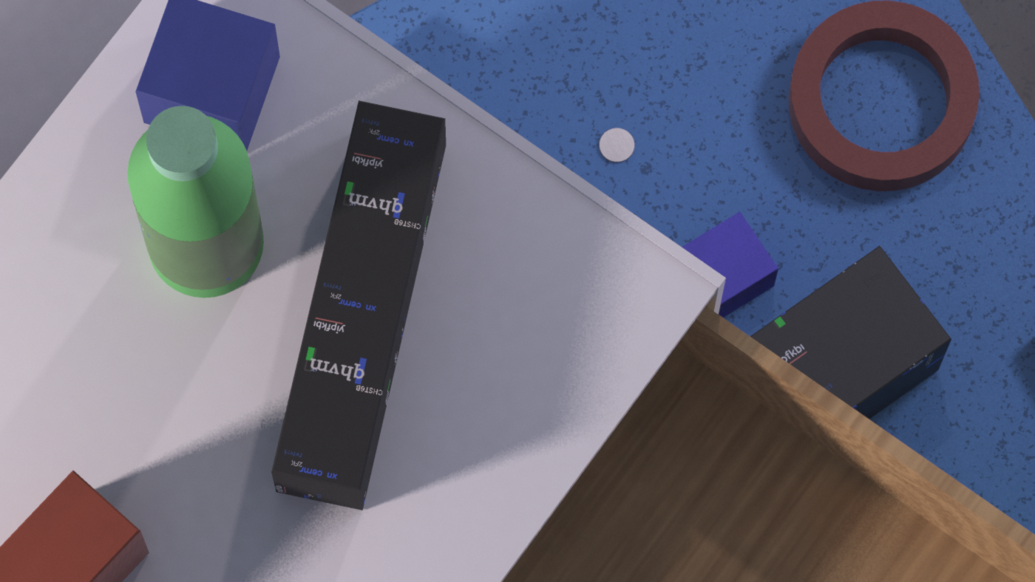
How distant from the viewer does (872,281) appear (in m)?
2.43

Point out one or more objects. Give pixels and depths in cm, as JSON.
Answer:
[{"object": "coin", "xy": [616, 145], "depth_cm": 252.3}, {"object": "bottle", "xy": [196, 203], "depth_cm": 187.7}]

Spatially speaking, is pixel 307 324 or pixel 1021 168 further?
pixel 1021 168

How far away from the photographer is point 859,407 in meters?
2.42

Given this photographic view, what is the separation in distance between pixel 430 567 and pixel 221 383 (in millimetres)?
130

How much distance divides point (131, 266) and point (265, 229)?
0.07m

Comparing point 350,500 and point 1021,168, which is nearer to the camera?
point 350,500

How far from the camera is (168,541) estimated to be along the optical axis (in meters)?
1.97

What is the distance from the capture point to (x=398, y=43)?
2540mm

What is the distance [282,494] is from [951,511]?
316 millimetres

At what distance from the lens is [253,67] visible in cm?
197.8

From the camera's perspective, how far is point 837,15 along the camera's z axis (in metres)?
2.52

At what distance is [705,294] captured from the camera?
78.91 inches

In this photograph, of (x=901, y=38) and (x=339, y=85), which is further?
(x=901, y=38)

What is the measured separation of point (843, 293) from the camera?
7.956 feet

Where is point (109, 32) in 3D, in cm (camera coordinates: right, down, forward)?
(-25.9, -16.4, 273.8)

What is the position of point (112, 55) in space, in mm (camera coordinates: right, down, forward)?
(-191, -111, 2032)

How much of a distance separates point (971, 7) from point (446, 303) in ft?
5.19
